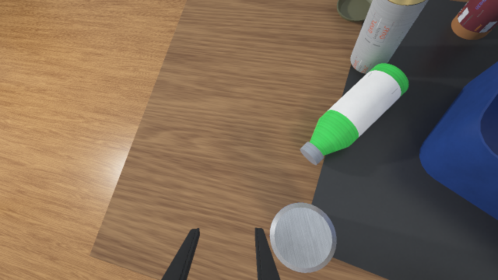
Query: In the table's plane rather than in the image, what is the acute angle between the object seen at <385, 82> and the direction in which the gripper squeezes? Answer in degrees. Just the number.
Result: 42
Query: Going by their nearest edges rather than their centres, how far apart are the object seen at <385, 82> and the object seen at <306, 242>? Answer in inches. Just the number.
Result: 2.3
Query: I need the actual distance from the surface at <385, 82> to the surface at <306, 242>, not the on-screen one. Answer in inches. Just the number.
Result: 9.1
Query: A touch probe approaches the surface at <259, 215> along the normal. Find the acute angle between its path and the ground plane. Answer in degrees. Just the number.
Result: 90
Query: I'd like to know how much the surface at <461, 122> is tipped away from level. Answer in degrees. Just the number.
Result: 90
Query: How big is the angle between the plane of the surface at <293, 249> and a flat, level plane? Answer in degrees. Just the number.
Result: 0
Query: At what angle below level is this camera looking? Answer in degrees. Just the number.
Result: 70
